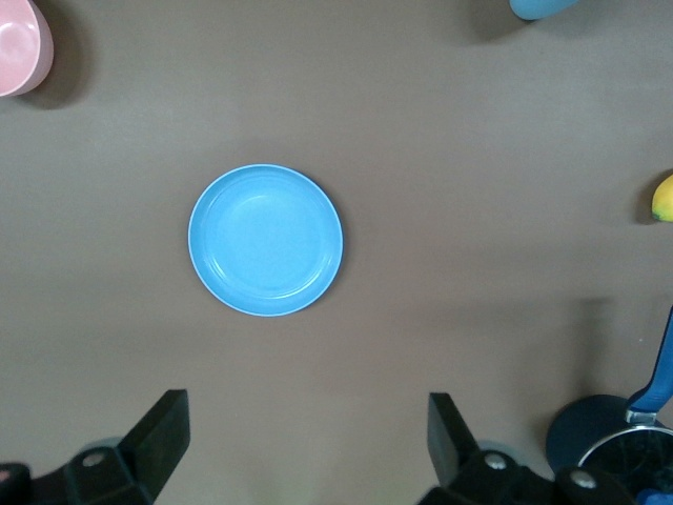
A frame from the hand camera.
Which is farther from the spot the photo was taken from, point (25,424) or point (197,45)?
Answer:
point (25,424)
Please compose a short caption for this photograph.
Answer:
Robot gripper above a tabletop with kitchenware
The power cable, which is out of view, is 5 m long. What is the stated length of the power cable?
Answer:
5 m
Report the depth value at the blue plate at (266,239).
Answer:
54.2 cm
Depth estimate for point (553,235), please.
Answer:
53.8 cm
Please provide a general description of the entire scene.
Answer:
A round blue plate rests on a plain greyish surface, viewed from above. Partly visible around the edges are a pink vessel, a blue object, a yellow object resembling a lemon, and a dark pan or pot with a blue handle. Two black gripper fingers extend into view from the bottom.
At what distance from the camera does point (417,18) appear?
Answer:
48.8 cm
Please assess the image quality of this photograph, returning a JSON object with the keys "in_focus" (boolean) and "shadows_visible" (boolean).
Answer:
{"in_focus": true, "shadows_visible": true}
